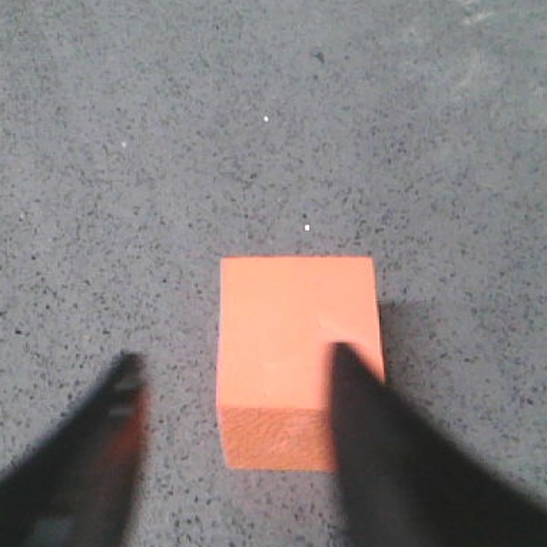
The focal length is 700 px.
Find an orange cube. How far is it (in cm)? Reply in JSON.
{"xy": [288, 307], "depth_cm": 26.2}
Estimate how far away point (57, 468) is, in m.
0.086
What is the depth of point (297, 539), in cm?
26.7
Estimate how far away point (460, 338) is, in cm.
31.9
